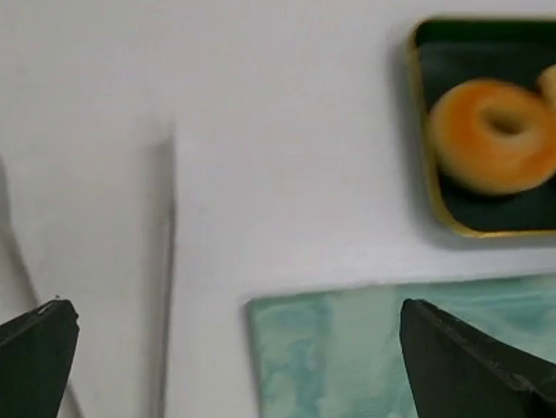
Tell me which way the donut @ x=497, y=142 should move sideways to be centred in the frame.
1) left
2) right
1
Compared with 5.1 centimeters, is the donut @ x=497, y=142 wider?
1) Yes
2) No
1
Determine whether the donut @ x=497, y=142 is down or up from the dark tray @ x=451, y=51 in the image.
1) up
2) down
2
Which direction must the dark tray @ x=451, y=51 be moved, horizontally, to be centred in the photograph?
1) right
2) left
2
